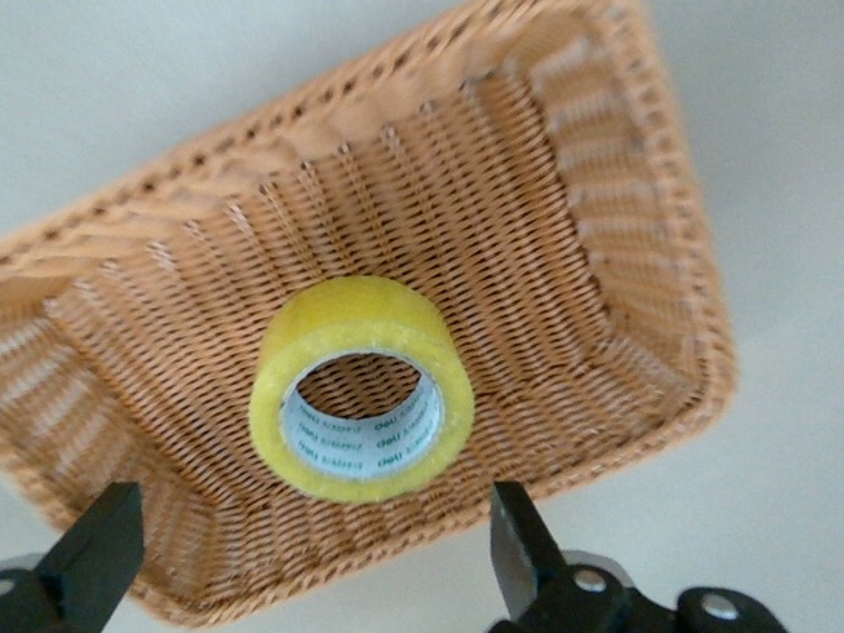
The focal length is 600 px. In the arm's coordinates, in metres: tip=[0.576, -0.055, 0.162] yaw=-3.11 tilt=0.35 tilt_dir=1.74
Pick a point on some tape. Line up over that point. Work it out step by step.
Tape: pixel (348, 333)
Where the gripper would land: (318, 261)
Gap right in the picture ≈ 0.013 m
Gap up in the picture ≈ -0.016 m
Picture right, in the arm's axes = (cos(yaw), sin(yaw)) = (cos(-3.11), sin(-3.11)) = (-1.000, -0.032)
Picture up, in the arm's axes = (-sin(yaw), cos(yaw)) = (0.032, -1.000)
Move = gap right × picture right + gap up × picture up = 0.013 × (-1.000, -0.032) + (-0.016) × (0.032, -1.000) = (-0.014, 0.016) m
Target = tip + move = (0.576, -0.055) + (-0.014, 0.016) = (0.562, -0.039) m
Length of the move = √((-0.014)² + 0.016²) = 0.021 m
Lined up already (within 0.02 m)? 0.021 ≥ 0.02, so no
